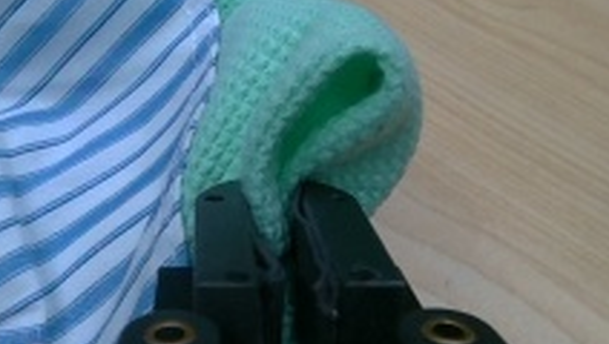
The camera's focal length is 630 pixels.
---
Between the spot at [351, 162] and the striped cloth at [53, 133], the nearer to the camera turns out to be the spot at [351, 162].
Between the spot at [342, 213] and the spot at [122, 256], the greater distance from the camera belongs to the spot at [122, 256].
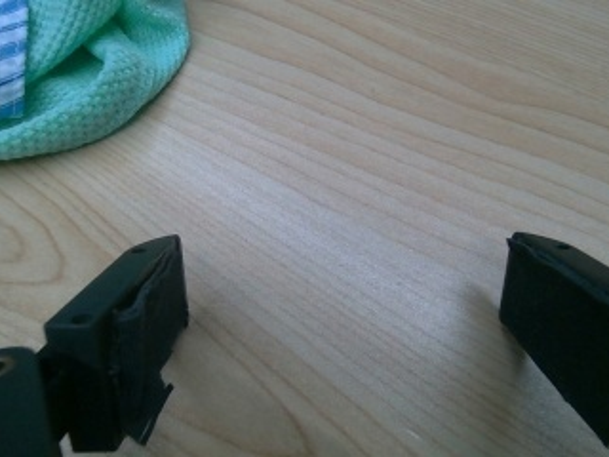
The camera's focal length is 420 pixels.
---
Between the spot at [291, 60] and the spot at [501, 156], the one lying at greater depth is the spot at [291, 60].
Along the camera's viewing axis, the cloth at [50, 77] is 13 centimeters out.
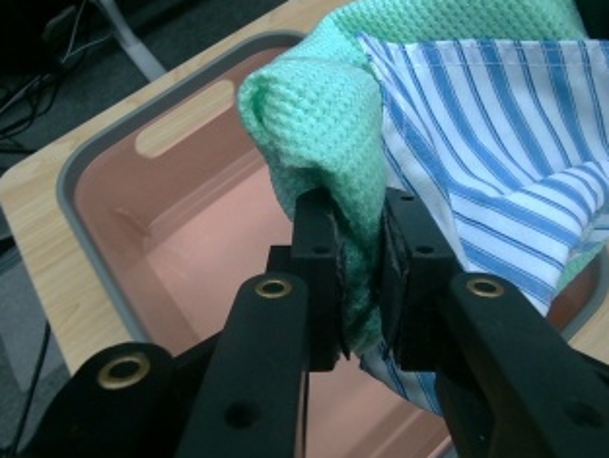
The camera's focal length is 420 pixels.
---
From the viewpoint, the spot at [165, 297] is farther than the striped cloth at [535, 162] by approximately 18 centimeters.
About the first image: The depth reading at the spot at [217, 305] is 7 centimeters.
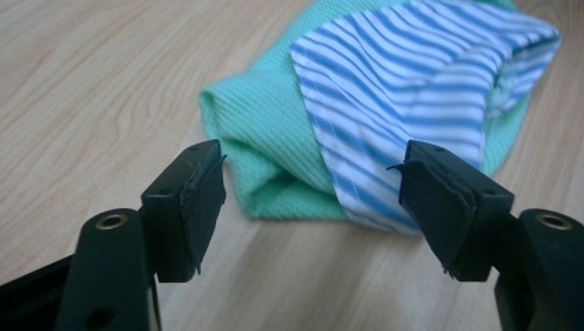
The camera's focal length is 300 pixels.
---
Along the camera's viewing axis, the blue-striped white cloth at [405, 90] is 13 centimeters out.
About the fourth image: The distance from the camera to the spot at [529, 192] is 13 centimeters.
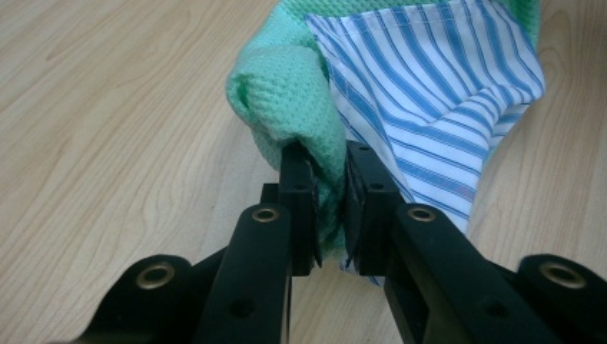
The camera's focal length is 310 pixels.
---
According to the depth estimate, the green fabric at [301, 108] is 9 centimeters from the camera.
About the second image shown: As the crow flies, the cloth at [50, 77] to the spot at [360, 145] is 10 centimeters.
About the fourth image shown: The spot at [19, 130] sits 15 centimeters from the camera.
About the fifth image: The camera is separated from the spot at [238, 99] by 9 centimeters.
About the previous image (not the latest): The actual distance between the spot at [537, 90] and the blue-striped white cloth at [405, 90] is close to 9 centimeters.
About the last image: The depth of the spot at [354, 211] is 8 centimeters.
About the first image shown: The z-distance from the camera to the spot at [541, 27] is 24 centimeters.
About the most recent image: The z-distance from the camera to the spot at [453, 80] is 13 centimeters.
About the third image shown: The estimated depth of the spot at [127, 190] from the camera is 31 centimeters.
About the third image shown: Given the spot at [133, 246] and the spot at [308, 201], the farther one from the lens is the spot at [133, 246].
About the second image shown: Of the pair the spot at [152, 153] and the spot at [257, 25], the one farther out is the spot at [257, 25].
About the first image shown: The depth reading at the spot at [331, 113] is 11 centimeters.
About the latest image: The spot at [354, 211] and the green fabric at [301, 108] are 3 centimeters apart.
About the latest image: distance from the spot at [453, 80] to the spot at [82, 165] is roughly 20 centimeters
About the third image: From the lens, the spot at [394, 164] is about 11 centimeters away.
